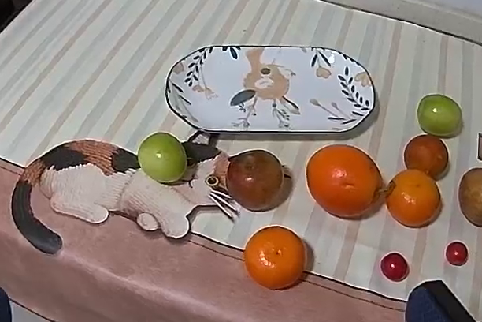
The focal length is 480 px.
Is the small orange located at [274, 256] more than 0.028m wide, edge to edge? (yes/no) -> Yes
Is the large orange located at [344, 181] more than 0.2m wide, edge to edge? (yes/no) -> No
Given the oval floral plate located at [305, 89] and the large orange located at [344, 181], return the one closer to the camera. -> The large orange
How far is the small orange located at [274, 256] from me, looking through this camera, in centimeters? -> Roughly 46.2cm
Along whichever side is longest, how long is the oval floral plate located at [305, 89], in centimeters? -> Roughly 27.8cm
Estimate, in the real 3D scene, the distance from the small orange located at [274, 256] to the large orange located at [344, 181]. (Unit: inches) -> Roughly 4.3in
